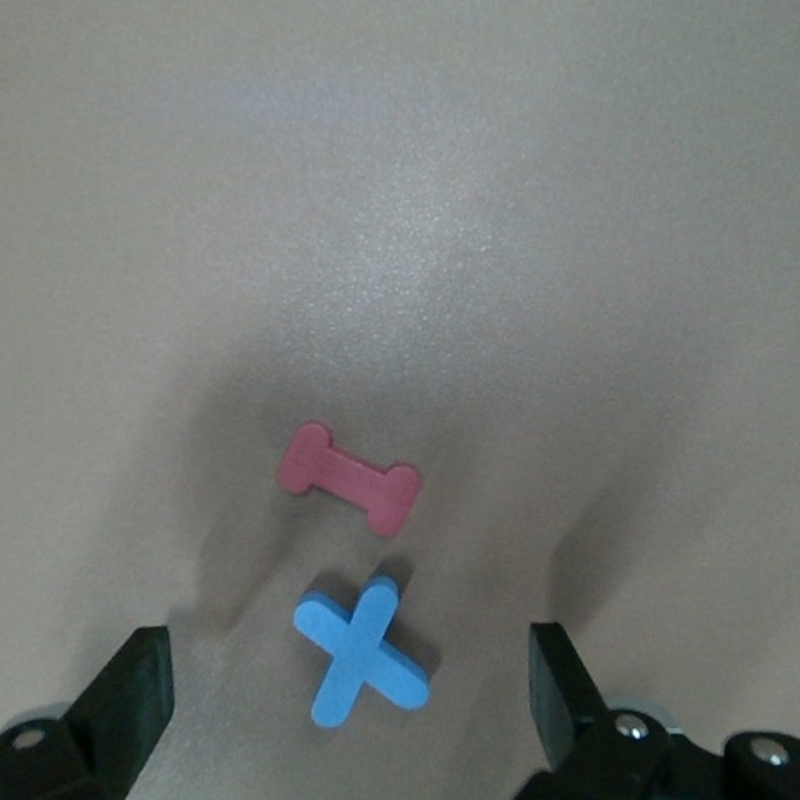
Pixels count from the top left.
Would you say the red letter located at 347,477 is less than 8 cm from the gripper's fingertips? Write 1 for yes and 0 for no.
1
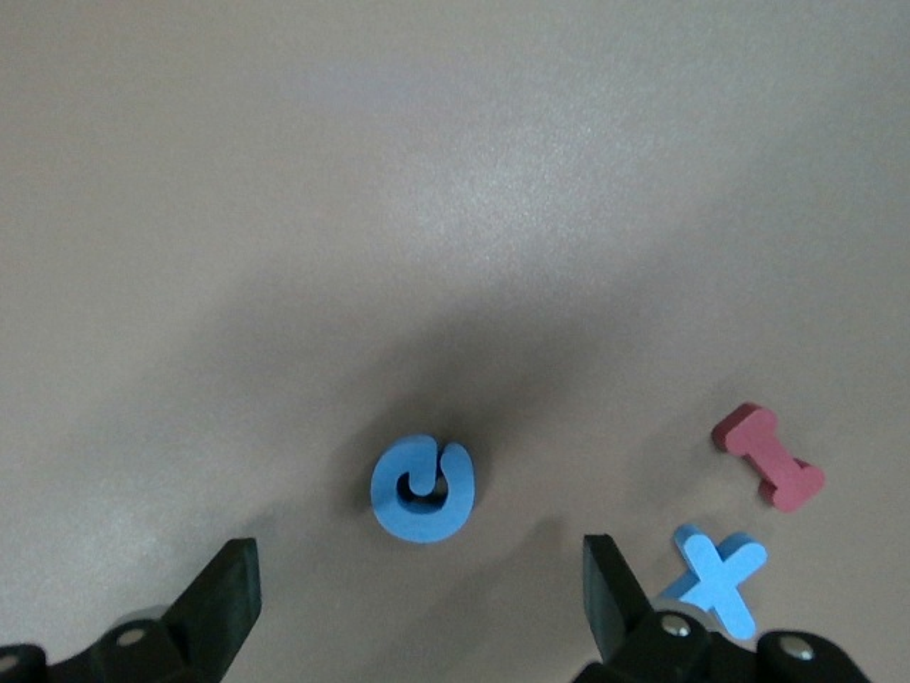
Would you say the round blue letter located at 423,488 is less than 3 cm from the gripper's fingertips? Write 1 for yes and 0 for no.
1
